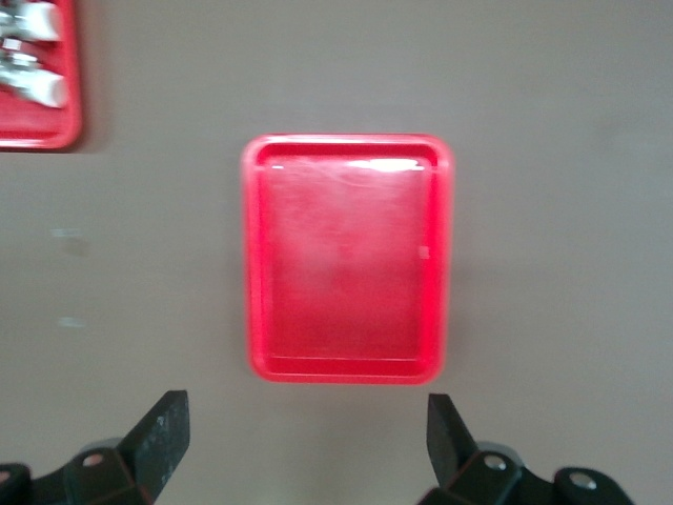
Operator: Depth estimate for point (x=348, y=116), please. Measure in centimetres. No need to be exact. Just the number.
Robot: 54
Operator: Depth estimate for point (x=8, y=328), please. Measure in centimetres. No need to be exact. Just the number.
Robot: 60
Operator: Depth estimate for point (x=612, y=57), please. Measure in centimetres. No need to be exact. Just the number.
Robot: 51
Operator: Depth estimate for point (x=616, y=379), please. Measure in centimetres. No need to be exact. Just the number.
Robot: 58
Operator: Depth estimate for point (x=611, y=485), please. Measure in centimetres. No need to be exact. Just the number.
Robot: 10
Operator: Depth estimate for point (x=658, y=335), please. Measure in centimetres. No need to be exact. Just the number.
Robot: 56
